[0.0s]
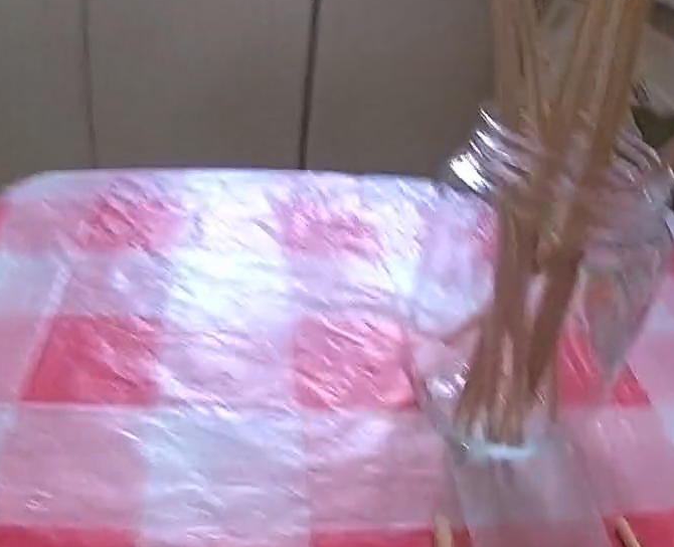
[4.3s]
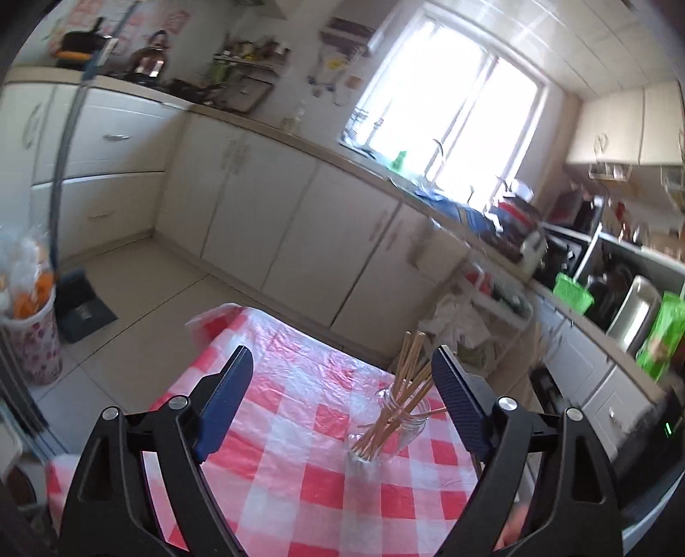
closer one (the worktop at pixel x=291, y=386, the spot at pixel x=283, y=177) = The worktop at pixel x=291, y=386.
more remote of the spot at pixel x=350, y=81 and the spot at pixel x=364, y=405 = The spot at pixel x=350, y=81.
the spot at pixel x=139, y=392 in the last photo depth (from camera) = 560 mm.
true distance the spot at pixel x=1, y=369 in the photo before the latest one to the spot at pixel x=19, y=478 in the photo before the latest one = 62 mm.
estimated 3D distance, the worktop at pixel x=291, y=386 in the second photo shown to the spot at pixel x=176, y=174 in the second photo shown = 1241 mm.
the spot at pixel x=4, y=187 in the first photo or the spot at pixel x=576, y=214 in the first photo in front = The spot at pixel x=576, y=214 in the first photo.
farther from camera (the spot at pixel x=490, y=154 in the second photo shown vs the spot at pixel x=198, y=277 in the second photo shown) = The spot at pixel x=490, y=154 in the second photo shown.
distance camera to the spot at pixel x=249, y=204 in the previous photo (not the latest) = 368 mm.
